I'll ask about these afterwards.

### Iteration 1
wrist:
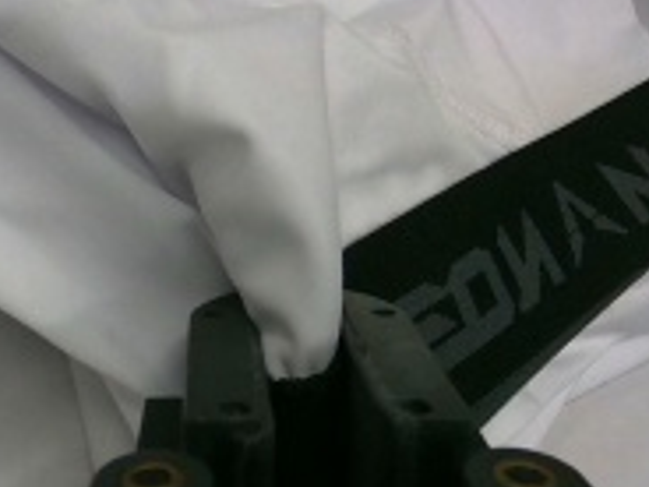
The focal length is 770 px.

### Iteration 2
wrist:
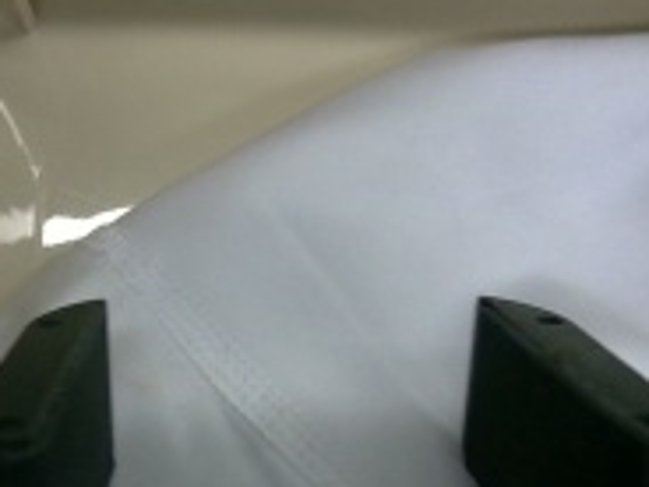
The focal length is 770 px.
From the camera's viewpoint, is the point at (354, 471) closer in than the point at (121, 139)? yes
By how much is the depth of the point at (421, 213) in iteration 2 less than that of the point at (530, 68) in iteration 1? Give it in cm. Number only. 7.3
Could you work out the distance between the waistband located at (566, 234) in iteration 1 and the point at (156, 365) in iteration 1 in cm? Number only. 9.1
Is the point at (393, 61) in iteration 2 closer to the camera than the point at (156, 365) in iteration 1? no
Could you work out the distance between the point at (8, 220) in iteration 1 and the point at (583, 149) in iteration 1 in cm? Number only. 12.4
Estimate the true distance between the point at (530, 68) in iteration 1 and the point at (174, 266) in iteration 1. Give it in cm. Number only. 11.7
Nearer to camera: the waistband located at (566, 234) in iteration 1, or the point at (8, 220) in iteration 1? point at (8, 220) in iteration 1
